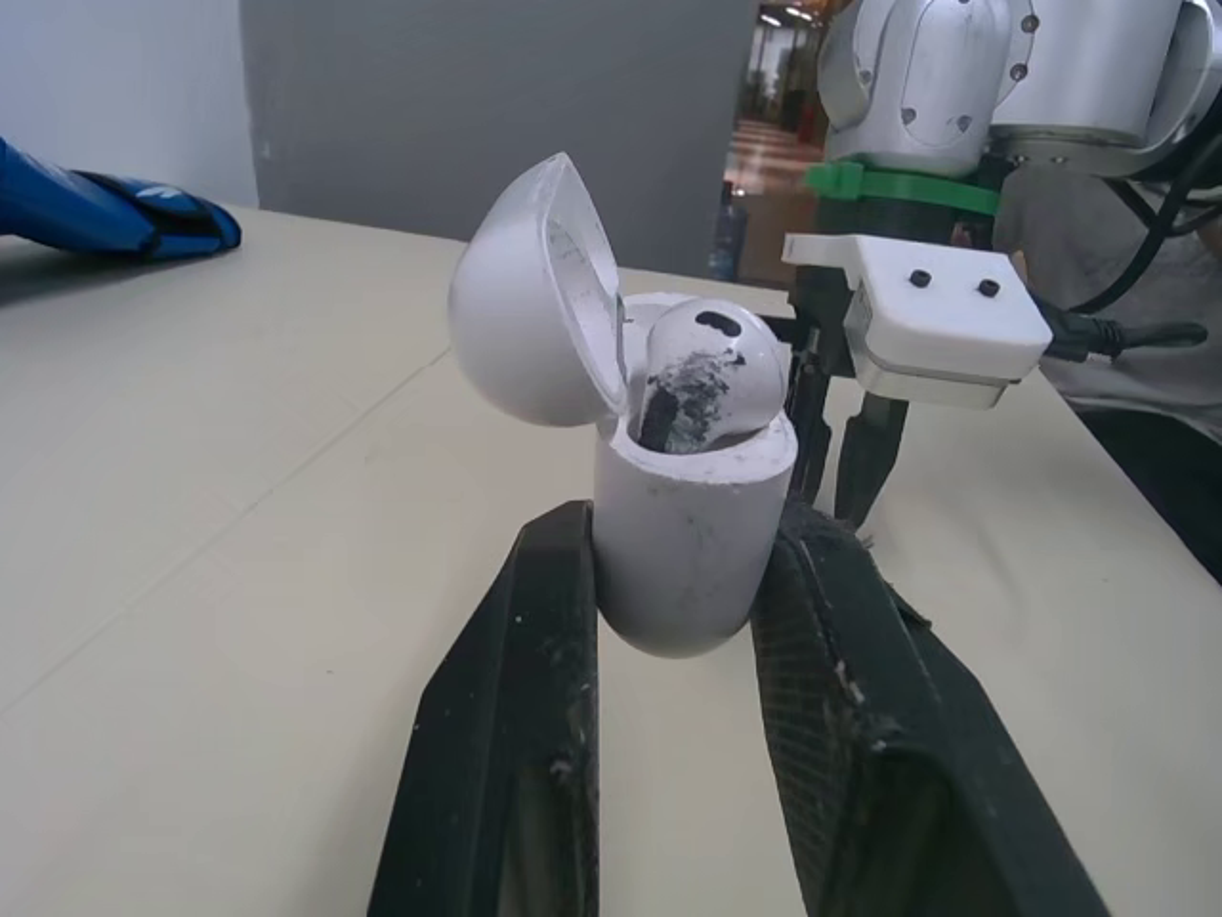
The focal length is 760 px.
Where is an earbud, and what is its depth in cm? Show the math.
Location: (715, 383)
Endpoints: (709, 447), (721, 300)
Size in the image = √((721 - 709)² + (447 - 300)²) = 147 px
Real size ≈ 1.5 cm
Depth = focal length · real size / size in the image = 760 · 1.5 / 147 = 7.8 cm
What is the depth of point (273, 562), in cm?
25.3
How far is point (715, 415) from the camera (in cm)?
7.1
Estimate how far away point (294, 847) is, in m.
0.167
